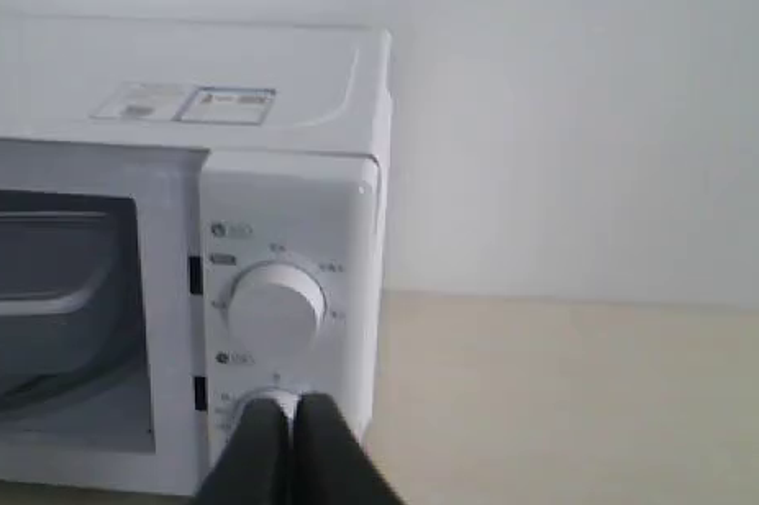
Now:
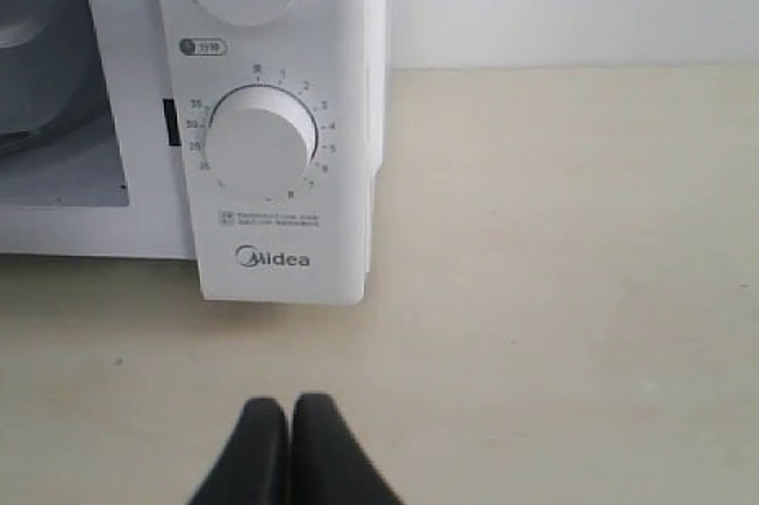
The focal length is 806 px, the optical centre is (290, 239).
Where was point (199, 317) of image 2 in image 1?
out of view
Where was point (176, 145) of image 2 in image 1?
[201, 410]
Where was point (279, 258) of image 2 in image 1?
out of view
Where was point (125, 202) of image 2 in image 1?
[151, 449]
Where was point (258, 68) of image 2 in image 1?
[278, 376]
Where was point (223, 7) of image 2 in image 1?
[255, 341]
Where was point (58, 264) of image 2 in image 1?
[83, 490]
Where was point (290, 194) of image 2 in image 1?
hidden
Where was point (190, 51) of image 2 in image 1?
[225, 361]
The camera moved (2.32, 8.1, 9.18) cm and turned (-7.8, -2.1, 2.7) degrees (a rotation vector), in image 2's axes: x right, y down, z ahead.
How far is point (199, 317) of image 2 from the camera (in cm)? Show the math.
Match in image 1: out of view, so can't triangulate
Estimated depth ≈ 41.0 cm
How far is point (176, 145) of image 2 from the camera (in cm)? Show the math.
Match in image 1: (201, 410)
Lens distortion: small
With the camera's turn undone = (201, 410) rotated by (7.8, 2.1, -2.7) degrees = (238, 301)
Shift in y = 301 - 145 = 156 px
Pixels from centre = 301 - 239 = 62 px
Depth = (focal length · move down - pixels from centre · move ahead) / shift = (806 · 8.1 - 62 · 9.18) / 156 = (6528.6 - 569.16) / 156 = 5959.44 / 156 = 38.2 cm
